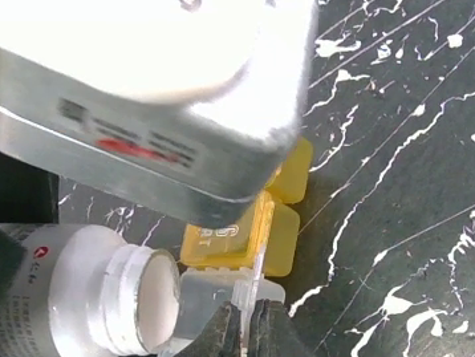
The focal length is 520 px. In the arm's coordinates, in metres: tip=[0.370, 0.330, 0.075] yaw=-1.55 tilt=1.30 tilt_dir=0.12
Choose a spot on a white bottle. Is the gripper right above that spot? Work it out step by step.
White bottle: pixel (94, 296)
Going straight down, the gripper lands at: (248, 310)
Gap right in the picture ≈ -0.050 m
Gap up in the picture ≈ 0.008 m
Picture right, in the arm's axes = (cos(yaw), sin(yaw)) = (cos(-1.55), sin(-1.55)) = (0.021, -1.000)
Picture up, in the arm's axes = (-sin(yaw), cos(yaw)) = (1.000, 0.021)
Move = gap right × picture right + gap up × picture up = -0.050 × (0.021, -1.000) + 0.008 × (1.000, 0.021) = (0.007, 0.050) m
New position = tip + move = (0.370, 0.330) + (0.007, 0.050) = (0.377, 0.380) m
Length of the move = √(0.007² + 0.050²) = 0.050 m
Lined up (within 0.02 m)? 0.050 ≥ 0.02, so no
